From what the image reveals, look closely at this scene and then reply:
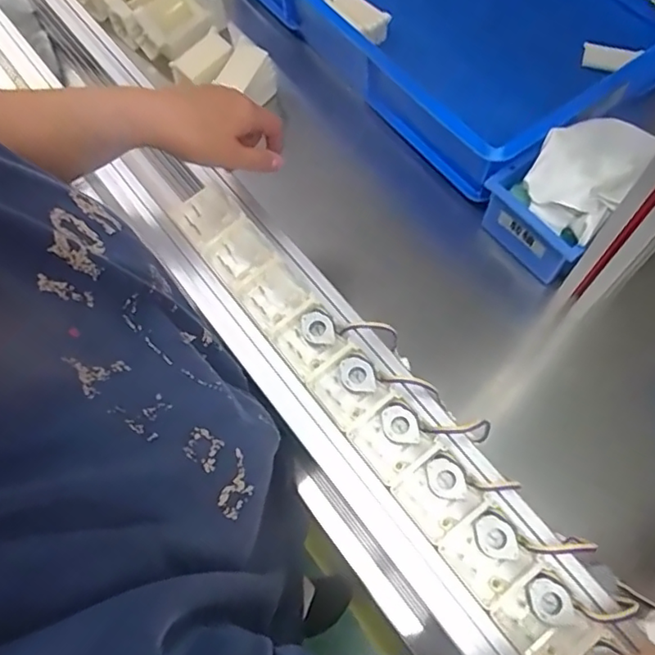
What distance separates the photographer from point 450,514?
1.340ft

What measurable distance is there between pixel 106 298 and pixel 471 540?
28.7 centimetres

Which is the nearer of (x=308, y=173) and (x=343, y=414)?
(x=343, y=414)

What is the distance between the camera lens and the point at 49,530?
18.5 cm

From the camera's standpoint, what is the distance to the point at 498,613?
38.3cm

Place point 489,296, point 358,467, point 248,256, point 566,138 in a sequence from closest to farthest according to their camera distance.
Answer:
1. point 358,467
2. point 248,256
3. point 566,138
4. point 489,296

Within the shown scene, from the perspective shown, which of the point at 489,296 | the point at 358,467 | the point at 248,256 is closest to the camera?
the point at 358,467

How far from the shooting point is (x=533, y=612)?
379 mm

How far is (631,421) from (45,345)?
25.32 inches

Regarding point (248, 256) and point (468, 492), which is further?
point (248, 256)

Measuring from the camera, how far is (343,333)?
18.25 inches

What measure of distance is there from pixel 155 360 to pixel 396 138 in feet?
1.734

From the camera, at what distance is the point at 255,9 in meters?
0.835

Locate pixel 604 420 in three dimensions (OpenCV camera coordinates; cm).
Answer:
(33.0, 11.1, 68.9)

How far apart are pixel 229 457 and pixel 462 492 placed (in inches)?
7.83

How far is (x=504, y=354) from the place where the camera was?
66.8cm

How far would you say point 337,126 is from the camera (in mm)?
776

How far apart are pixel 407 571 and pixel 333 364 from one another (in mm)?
158

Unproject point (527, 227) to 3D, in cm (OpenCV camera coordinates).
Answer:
(20.8, -10.4, 60.1)

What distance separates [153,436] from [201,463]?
2.5 centimetres

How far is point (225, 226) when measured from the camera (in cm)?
51.1

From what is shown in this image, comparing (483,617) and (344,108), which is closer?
(483,617)

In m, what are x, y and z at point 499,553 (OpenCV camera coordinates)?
(0.116, 0.153, 0.391)
